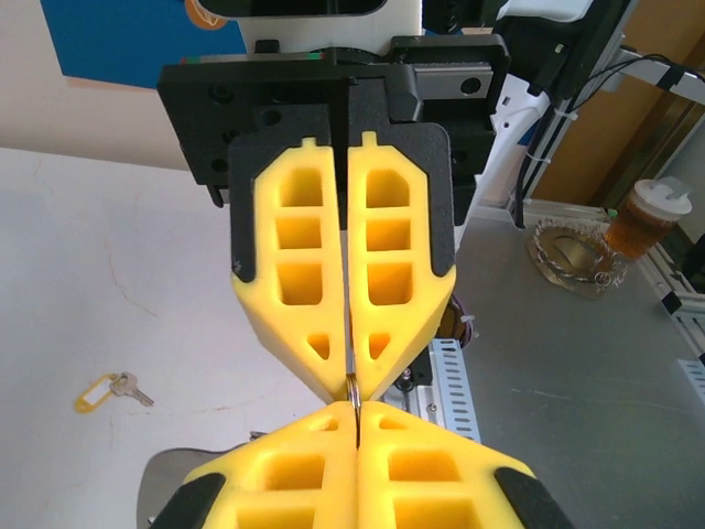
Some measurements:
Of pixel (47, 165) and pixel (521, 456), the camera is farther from pixel (47, 165).
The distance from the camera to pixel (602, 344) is 63.0 cm.
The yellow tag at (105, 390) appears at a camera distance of 46.3 cm.
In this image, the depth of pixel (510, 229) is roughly 78.9 cm.
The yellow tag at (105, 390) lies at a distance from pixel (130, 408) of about 3.6 cm.
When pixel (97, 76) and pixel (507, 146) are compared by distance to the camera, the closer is pixel (507, 146).
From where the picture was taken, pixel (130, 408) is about 45.5 cm away.
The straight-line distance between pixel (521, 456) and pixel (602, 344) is 24.5 cm.
